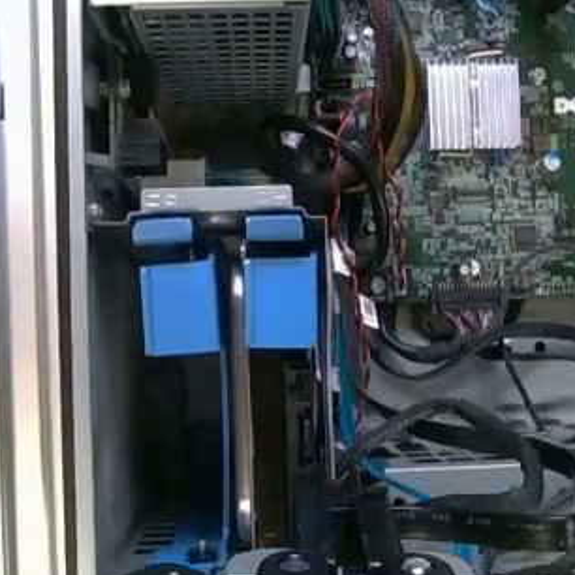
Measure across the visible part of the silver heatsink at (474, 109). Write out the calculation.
Real size ≈ 4.3 cm
Endpoints: (474, 59), (474, 149)
Size in the image = 149 − 59 = 90 px
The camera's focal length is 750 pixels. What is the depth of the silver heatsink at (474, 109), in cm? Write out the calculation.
Depth = focal length × real size / size in the image = 750 × 4.3 / 90 = 35.8 cm
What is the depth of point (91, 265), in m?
0.21
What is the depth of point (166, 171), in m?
0.25
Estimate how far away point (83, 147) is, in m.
0.20
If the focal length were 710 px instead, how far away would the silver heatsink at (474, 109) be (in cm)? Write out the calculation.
Depth = focal length × real size / size in the image = 710 × 4.3 / 90 = 33.9 cm
